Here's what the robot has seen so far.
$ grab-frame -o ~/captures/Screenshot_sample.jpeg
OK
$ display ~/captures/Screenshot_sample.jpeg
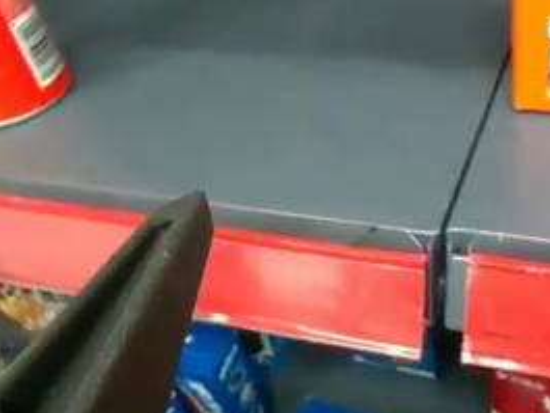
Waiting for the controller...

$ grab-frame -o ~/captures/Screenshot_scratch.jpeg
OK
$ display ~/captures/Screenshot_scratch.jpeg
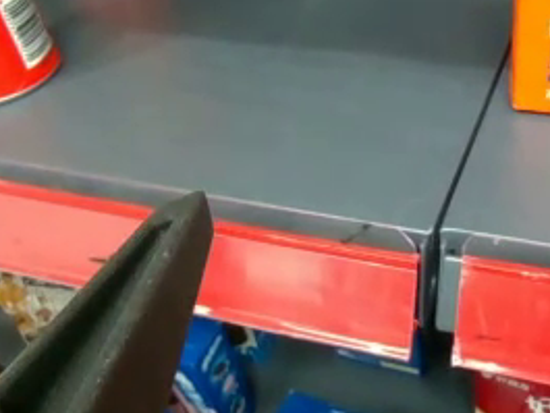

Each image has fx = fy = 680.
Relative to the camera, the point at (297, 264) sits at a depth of 0.258 metres.
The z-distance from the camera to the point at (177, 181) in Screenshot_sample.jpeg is 0.305 metres.
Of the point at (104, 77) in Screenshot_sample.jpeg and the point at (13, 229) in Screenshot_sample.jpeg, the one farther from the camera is the point at (104, 77) in Screenshot_sample.jpeg.
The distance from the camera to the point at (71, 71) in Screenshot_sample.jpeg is 0.412 metres.
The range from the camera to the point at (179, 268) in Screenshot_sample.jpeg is 0.111 metres.
